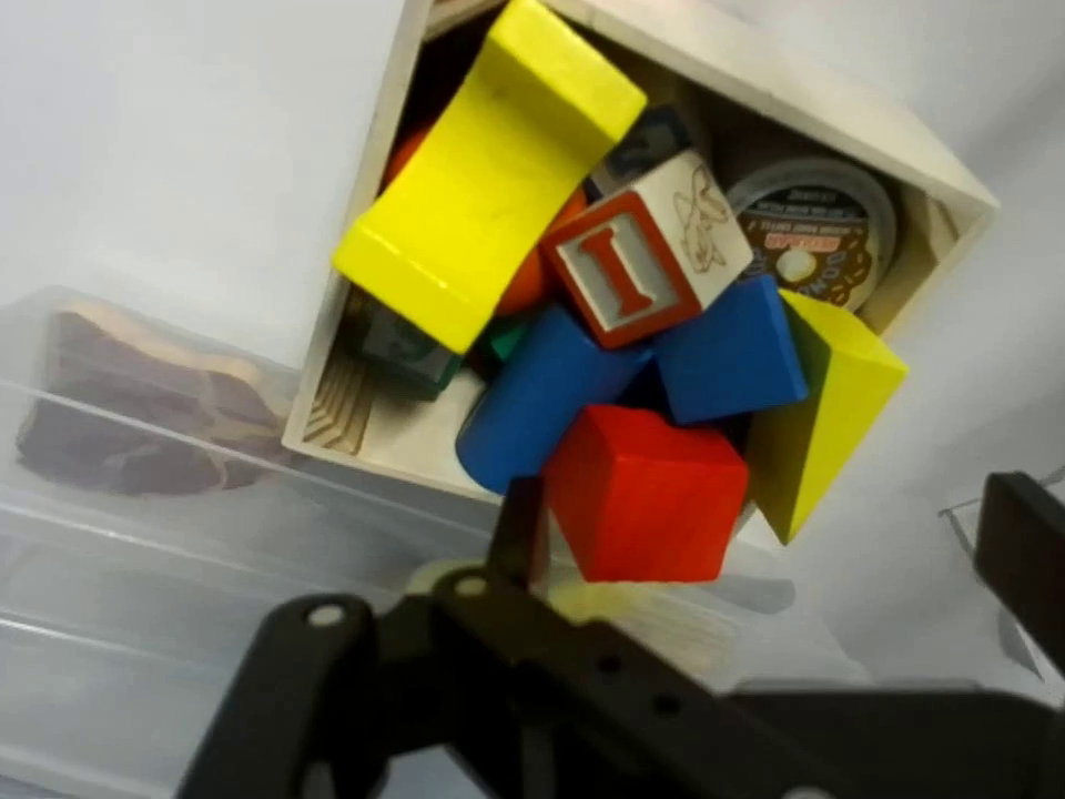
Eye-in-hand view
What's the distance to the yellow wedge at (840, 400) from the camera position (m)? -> around 0.183 meters
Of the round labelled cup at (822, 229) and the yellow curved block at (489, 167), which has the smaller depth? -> the yellow curved block
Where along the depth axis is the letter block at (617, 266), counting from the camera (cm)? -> around 17.5 centimeters
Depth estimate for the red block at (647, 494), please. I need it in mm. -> around 190 millimeters
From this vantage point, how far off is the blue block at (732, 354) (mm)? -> around 187 millimeters
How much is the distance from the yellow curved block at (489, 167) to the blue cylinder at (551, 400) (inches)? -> around 2.5 inches
